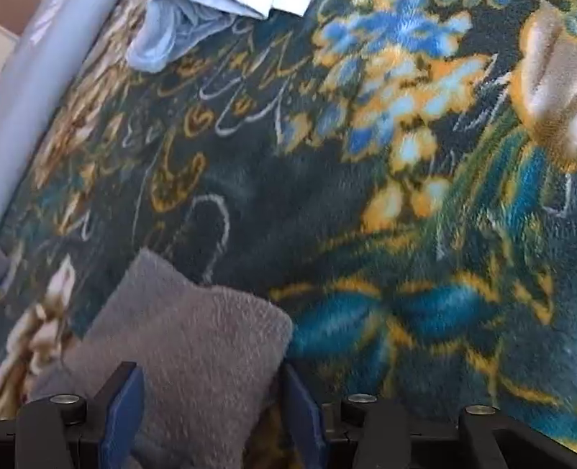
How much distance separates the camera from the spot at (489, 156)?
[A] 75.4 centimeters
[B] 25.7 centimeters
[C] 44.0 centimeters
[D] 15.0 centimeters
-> [D] 15.0 centimeters
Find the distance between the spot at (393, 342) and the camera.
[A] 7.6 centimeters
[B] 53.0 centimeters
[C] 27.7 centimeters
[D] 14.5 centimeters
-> [D] 14.5 centimeters
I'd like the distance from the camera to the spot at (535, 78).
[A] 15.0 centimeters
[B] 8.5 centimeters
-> [A] 15.0 centimeters
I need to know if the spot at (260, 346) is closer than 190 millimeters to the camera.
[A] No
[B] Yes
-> [B] Yes
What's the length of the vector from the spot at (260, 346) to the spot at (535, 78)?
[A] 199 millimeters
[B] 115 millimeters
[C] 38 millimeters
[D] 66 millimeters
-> [B] 115 millimeters
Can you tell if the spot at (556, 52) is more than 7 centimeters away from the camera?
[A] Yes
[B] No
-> [A] Yes
